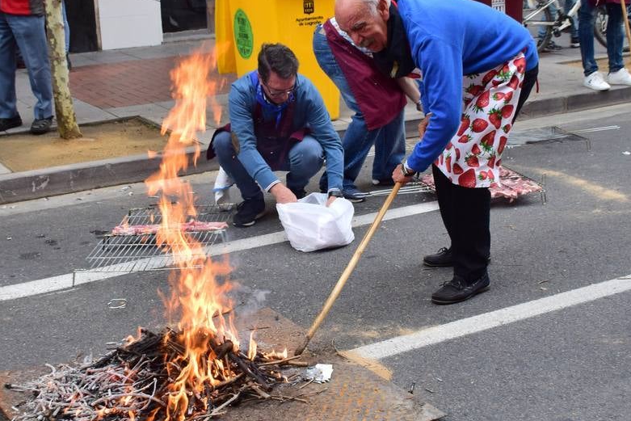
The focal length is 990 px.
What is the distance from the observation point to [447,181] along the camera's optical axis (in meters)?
4.90

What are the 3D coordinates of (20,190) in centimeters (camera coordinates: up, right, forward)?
(14, -210, 701)

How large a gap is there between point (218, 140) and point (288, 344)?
2222mm

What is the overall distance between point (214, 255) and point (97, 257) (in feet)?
2.21

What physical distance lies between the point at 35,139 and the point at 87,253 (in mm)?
2740

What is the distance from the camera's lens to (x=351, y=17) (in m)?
4.22

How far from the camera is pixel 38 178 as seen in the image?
23.2 feet

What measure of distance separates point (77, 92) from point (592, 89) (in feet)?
16.9

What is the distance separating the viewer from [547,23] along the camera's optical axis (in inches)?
461

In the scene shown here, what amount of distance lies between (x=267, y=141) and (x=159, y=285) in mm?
1390

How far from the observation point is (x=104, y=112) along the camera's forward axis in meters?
9.02

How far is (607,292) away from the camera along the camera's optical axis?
4.92 m

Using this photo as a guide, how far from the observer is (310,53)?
8303 millimetres

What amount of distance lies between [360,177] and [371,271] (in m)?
1.98

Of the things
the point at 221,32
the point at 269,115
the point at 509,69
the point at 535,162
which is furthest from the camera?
the point at 221,32

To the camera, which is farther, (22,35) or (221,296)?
(22,35)

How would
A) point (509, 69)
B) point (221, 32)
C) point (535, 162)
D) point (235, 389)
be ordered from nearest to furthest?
point (235, 389) → point (509, 69) → point (535, 162) → point (221, 32)

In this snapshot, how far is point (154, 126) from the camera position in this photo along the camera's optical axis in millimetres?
8505

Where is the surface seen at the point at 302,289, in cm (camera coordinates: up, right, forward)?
(-41, -7, 513)

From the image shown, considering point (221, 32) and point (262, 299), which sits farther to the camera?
point (221, 32)

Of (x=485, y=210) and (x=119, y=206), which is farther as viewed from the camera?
(x=119, y=206)

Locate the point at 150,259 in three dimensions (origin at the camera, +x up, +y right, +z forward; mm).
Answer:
(-277, -929, 5566)

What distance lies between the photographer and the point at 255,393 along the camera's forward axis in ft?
12.6
